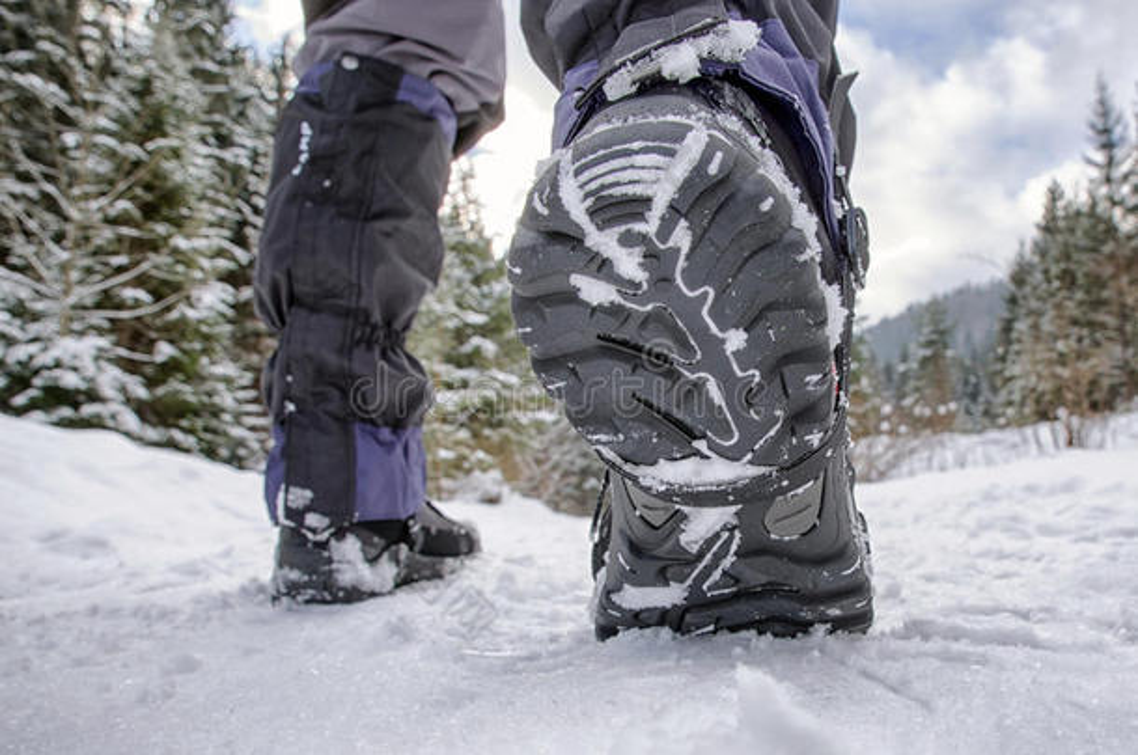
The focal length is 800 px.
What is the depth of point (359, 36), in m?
0.40
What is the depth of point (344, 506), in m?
0.39
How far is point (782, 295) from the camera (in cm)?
31.6
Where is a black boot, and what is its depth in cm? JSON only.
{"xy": [700, 364], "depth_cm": 31.7}
